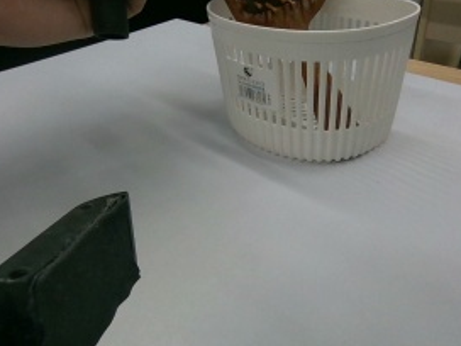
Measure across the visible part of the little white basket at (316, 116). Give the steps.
True size ≈ 13.5 cm
Opposite edges: (223, 84), (405, 66)
Apparent size = √((405 - 223)² + (84 - 66)²) = 183 px
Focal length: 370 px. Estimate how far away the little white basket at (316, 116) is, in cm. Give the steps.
Distance from the camera = focal length · true size / apparent size = 370 · 13.5 / 183 = 27.3 cm
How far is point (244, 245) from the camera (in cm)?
22.5
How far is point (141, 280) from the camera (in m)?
0.206
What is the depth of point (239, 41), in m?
0.246
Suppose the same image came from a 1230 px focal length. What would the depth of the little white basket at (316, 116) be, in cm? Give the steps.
Distance from the camera = focal length · true size / apparent size = 1230 · 13.5 / 183 = 90.7 cm
